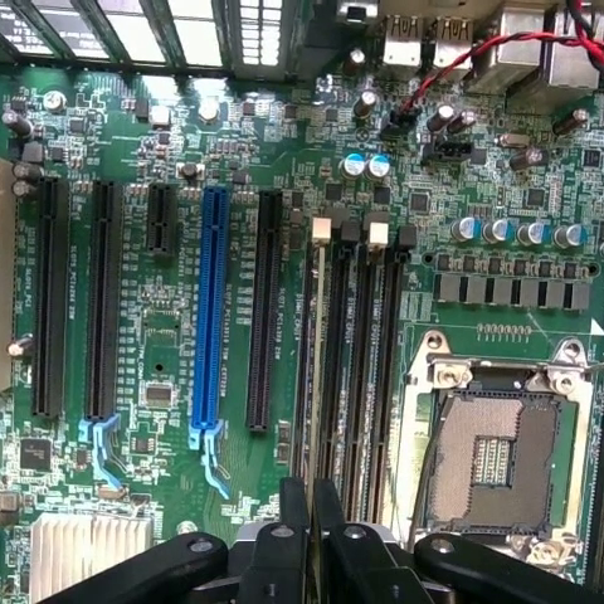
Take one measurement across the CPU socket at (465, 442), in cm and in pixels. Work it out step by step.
Physical span ≈ 8.1 cm
Edge pixels: (391, 434), (585, 457)
Apparent span = √((585 − 391)² + (457 − 434)²) = 195 px
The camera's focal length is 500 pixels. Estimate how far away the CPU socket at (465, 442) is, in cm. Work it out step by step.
Distance from the camera = focal length × physical span / apparent span = 500 × 8.1 / 195 = 20.8 cm
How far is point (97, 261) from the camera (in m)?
0.184
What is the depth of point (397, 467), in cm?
19.8
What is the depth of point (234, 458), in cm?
19.8
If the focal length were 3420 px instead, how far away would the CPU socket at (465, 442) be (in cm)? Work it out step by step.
Distance from the camera = focal length × physical span / apparent span = 3420 × 8.1 / 195 = 142.1 cm
